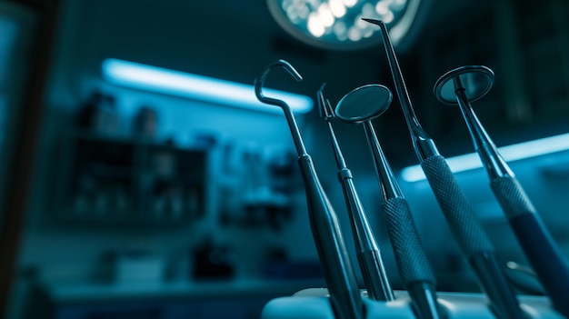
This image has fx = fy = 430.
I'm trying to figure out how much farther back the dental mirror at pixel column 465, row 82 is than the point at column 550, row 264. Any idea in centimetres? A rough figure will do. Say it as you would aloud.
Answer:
Three centimetres
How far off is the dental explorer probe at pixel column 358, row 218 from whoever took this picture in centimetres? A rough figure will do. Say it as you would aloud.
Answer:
Eighteen centimetres
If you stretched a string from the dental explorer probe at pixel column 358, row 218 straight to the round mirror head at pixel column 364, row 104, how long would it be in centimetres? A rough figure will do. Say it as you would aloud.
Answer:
Five centimetres
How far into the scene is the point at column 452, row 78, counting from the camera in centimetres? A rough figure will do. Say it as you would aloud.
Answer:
Seventeen centimetres
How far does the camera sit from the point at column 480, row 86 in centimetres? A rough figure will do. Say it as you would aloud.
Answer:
Seventeen centimetres
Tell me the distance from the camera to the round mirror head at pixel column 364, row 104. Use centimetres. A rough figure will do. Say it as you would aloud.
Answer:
Eighteen centimetres
